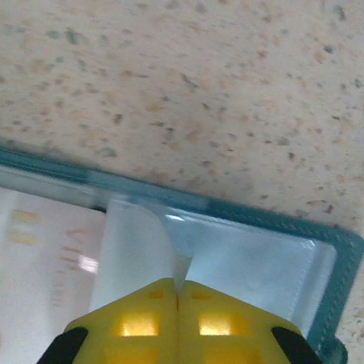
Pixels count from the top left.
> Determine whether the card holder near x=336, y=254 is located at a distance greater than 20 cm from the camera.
no
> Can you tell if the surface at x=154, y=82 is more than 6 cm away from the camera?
yes
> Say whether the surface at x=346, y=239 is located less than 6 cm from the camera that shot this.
no
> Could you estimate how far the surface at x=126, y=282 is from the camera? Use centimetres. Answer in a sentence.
Seen from the camera, the surface at x=126, y=282 lies at a depth of 10.3 cm.
